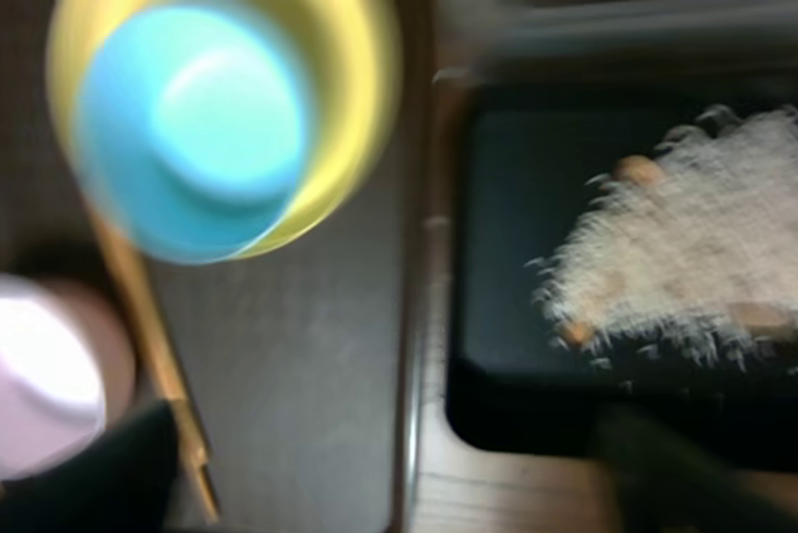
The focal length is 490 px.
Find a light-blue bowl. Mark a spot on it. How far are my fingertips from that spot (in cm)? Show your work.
Where the fingertips would meet: at (385, 444), depth ≈ 9.5 cm
Light-blue bowl: at (193, 124), depth ≈ 27.8 cm
Ahead = object depth − fingertip depth = 27.8 − 9.5 = 18.3 cm
Right of the fingertips ≈ -11.1 cm
Down from the fingertips ≈ -11.7 cm
Straight-line distance = √(ahead² + right² + down²) = √(18.3² + (-11.1)² + (-11.7)²) = 24.4 cm
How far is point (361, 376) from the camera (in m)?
0.301
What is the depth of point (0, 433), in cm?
30.7
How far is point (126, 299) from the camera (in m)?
0.311
